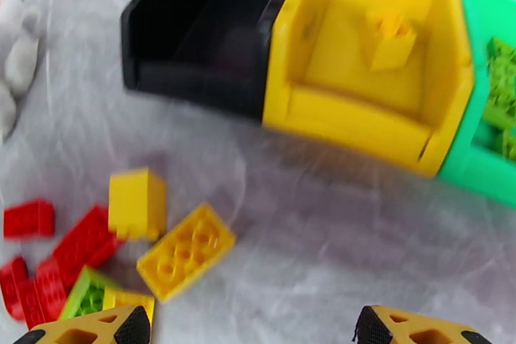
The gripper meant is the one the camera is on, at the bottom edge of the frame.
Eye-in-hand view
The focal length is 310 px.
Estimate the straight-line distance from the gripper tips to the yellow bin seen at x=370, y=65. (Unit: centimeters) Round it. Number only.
21

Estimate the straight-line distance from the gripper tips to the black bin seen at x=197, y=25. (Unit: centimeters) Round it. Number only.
27

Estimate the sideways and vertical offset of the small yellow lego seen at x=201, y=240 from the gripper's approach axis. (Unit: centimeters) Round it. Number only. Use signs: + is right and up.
(-3, -4)

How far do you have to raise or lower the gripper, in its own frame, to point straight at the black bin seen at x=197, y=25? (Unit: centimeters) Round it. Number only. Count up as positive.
9

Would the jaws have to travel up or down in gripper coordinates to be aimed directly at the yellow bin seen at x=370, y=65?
up

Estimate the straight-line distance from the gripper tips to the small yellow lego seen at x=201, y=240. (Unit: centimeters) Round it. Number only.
11

